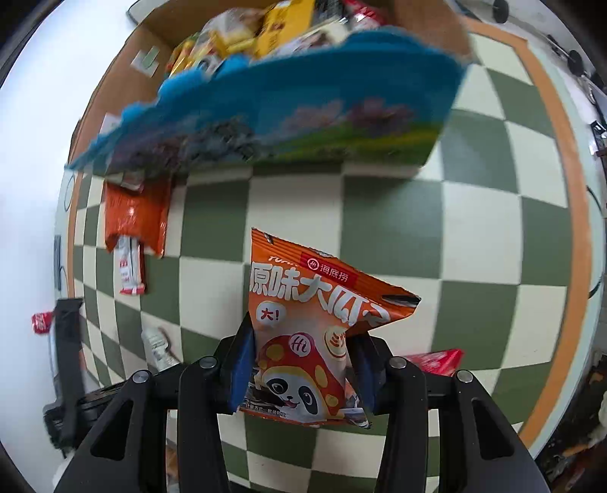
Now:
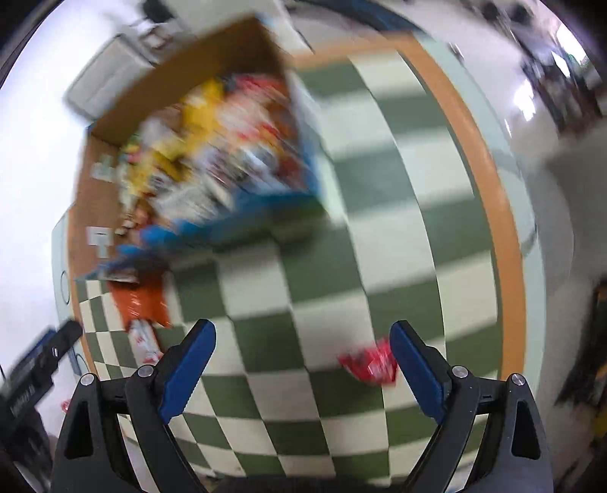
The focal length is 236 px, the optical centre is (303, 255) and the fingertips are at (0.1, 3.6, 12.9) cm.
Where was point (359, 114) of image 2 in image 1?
[471, 86]
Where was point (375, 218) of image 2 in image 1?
[473, 195]
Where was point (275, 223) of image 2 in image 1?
[357, 152]
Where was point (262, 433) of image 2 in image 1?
[241, 424]
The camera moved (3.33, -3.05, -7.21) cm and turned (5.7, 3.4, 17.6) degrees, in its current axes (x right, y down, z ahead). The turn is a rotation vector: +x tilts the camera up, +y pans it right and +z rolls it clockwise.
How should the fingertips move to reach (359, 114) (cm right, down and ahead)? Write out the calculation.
Match in image 1: (471, 86)
Lens distortion: too large to triangulate
Depth ~ 22.7 cm
Right of the camera ~ 6.3 cm
Down from the camera ~ -15.9 cm
Offset = (right, down, depth) - fingertips = (6.3, -15.9, 22.7) - (0.1, 3.6, 12.9) = (6.2, -19.5, 9.8) cm
Between the fingers? no
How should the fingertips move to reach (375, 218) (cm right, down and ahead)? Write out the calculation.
Match in image 1: (473, 195)
Lens distortion: too large to triangulate
Depth ~ 22.3 cm
Right of the camera ~ 7.0 cm
Down from the camera ~ -3.6 cm
Offset = (right, down, depth) - fingertips = (7.0, -3.6, 22.3) - (0.1, 3.6, 12.9) = (6.9, -7.2, 9.4) cm
Between the fingers? no
